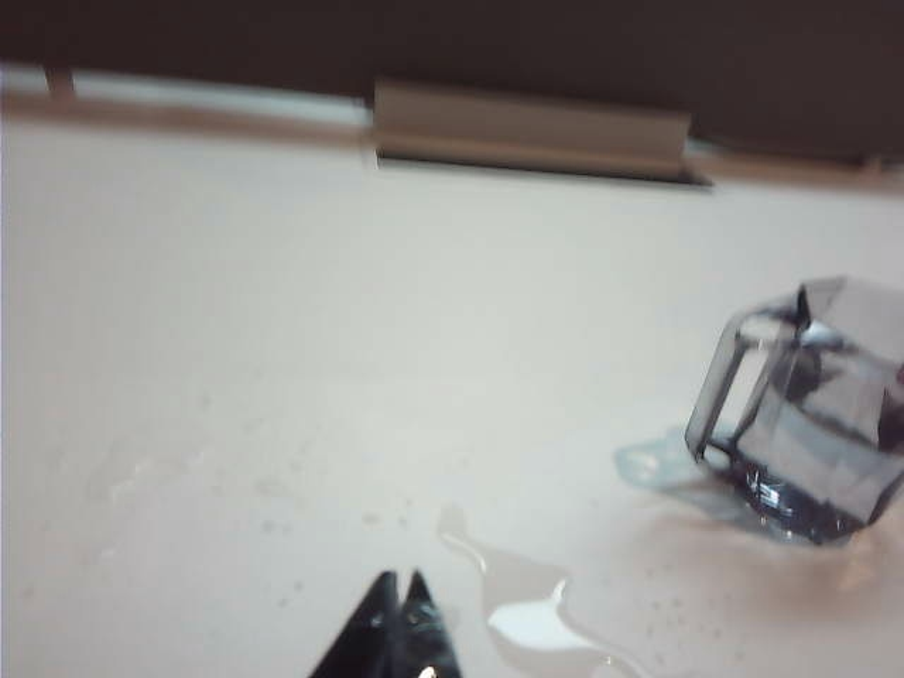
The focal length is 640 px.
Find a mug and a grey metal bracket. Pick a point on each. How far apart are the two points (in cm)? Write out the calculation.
Mug: pixel (804, 424), depth ~ 27.0 cm
Grey metal bracket: pixel (528, 134), depth ~ 73.1 cm
Offset in the image plane ~ 27.8 cm
Depth offset = 73.1 - 27.0 = 46.1 cm
Total distance = sqrt(offset in the image plane**2 + depth offset**2) = sqrt(27.8**2 + 46.1**2) = 53.8 cm
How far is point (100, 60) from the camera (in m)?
0.634
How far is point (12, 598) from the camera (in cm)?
21.5
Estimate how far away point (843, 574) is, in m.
0.281
